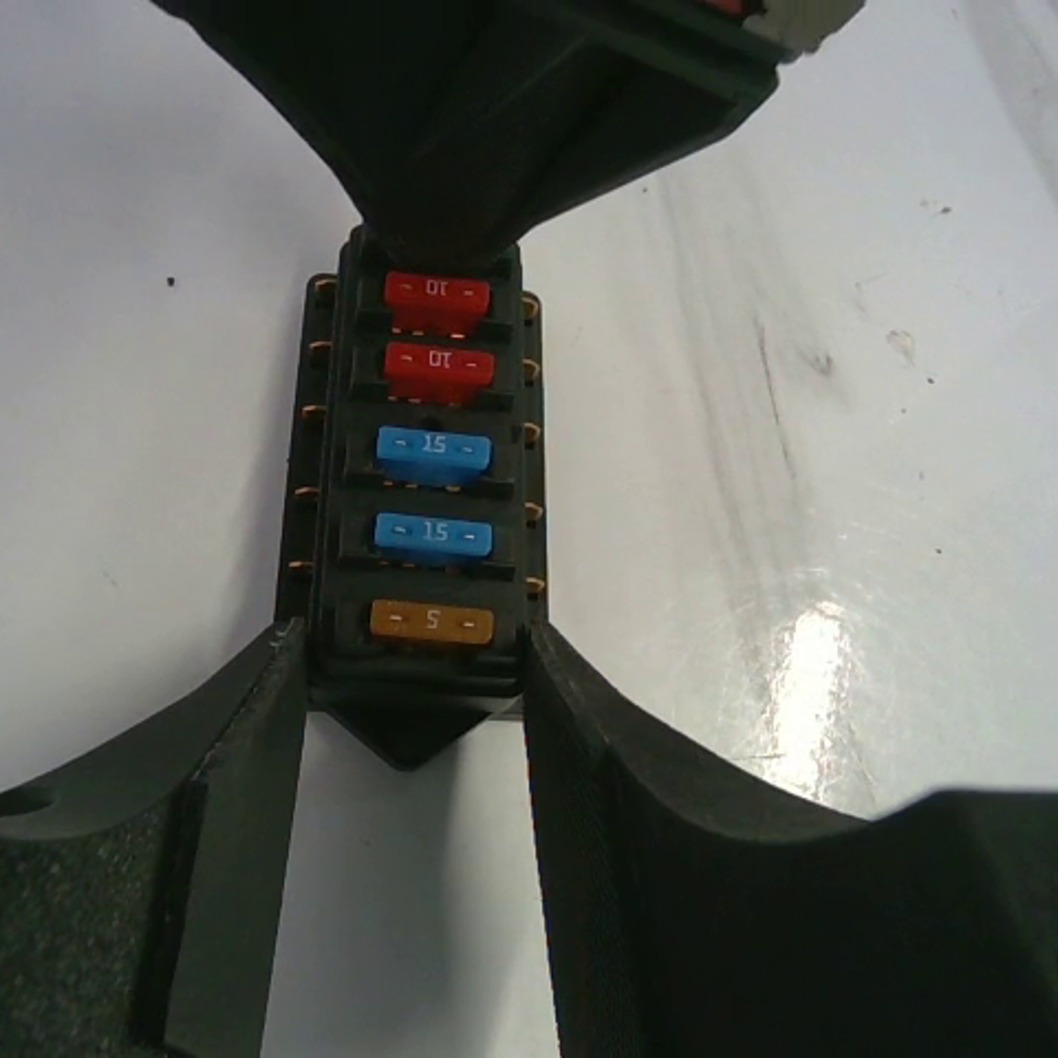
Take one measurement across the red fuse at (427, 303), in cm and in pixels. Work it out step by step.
Actual size ≈ 1.8 cm
Edges: (387, 299), (488, 311)
Size in the image = √((488 − 387)² + (311 − 299)²) = 102 px
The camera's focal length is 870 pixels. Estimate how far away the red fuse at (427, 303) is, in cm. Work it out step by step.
Depth = focal length × actual size ÷ size in the image = 870 × 1.8 ÷ 102 = 15.4 cm
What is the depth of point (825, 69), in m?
0.24
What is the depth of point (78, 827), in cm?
6.3
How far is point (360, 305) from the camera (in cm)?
15.9
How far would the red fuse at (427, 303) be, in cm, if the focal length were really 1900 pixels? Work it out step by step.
Depth = focal length × actual size ÷ size in the image = 1900 × 1.8 ÷ 102 = 33.5 cm
